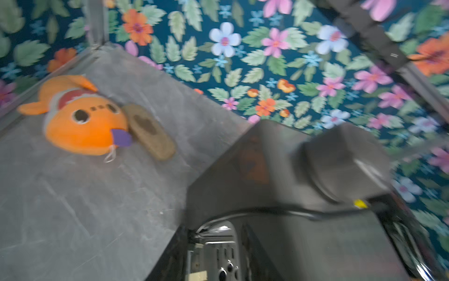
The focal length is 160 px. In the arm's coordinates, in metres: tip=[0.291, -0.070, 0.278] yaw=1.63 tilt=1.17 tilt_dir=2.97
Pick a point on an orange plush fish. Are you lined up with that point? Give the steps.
Orange plush fish: pixel (85, 122)
Going straight down, the gripper lands at: (145, 256)
Offset right in the image ≈ -0.152 m
Offset up in the image ≈ 0.163 m
Image right, in the arm's axes = (cos(yaw), sin(yaw)) = (cos(1.63), sin(1.63)) = (-0.059, 0.998)
Image up, in the arm's axes = (-sin(yaw), cos(yaw)) = (-0.998, -0.059)
Move = offset right × image right + offset up × image up = -0.152 × (-0.059, 0.998) + 0.163 × (-0.998, -0.059) = (-0.154, -0.161) m
Goal = tip + move = (0.291, -0.070) + (-0.154, -0.161) = (0.137, -0.231) m
Length of the move = √((-0.154)² + (-0.161)²) = 0.223 m
Lined up (within 0.02 m)? 0.223 ≥ 0.02, so no
